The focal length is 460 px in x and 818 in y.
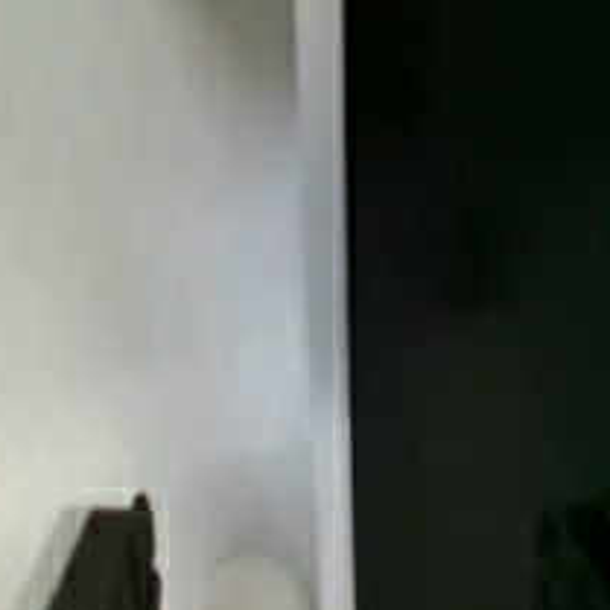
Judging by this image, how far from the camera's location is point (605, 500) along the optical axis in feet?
0.380

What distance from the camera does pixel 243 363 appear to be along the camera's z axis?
10.4 cm

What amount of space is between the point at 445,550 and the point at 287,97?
75 millimetres

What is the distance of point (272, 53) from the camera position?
8.9 cm

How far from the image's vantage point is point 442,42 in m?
0.090

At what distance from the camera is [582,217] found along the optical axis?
9.8 centimetres

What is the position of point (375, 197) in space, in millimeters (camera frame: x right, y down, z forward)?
(15, -13, 97)

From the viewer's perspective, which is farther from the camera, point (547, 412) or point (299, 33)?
point (547, 412)

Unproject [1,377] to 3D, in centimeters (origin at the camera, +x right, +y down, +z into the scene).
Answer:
(-6.8, 0.9, 10.5)

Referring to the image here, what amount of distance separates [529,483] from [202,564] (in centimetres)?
8.2

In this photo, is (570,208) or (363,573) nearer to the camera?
(570,208)

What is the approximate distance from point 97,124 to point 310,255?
0.147 feet

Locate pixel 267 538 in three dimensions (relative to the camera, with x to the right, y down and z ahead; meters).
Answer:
(-0.009, 0.033, 0.115)

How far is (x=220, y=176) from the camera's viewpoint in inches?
3.71

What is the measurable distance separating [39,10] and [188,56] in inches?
1.08

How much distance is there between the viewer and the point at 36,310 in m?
0.101

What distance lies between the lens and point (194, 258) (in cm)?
9.8

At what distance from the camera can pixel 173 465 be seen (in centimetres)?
11.0

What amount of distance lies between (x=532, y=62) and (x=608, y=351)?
4.4 cm

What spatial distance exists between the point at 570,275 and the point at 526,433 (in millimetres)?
23
